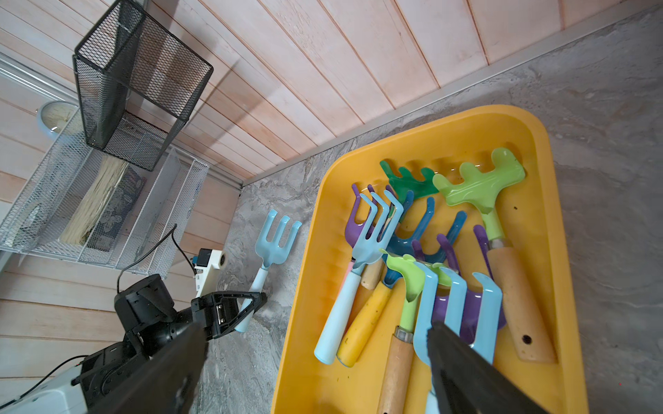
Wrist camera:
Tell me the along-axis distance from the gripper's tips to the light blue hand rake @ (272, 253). Roughly 0.317 metres.
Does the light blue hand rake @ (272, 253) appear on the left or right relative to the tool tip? I'd say left.
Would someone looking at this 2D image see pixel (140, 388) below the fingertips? Yes.
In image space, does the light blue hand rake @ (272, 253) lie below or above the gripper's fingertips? In the picture, the light blue hand rake @ (272, 253) is above the gripper's fingertips.
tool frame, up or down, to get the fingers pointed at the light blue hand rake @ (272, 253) Move down.
